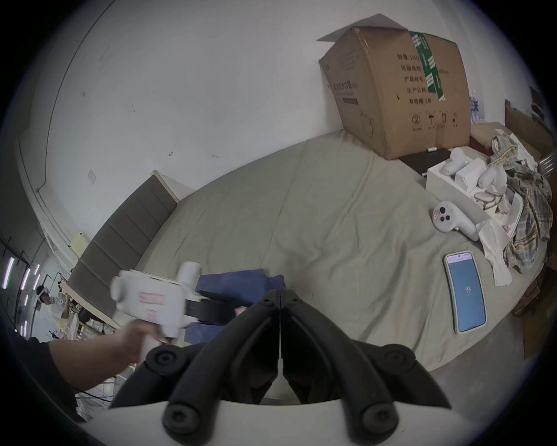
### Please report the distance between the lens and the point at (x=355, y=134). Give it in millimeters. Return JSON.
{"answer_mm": 756}

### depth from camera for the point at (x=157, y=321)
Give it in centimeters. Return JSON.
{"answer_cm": 16.6}

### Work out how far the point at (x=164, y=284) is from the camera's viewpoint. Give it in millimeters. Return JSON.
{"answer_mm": 186}

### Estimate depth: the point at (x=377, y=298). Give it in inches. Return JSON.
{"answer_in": 9.2}

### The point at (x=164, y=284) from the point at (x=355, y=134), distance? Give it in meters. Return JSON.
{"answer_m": 0.996}

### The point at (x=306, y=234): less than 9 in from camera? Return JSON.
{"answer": false}

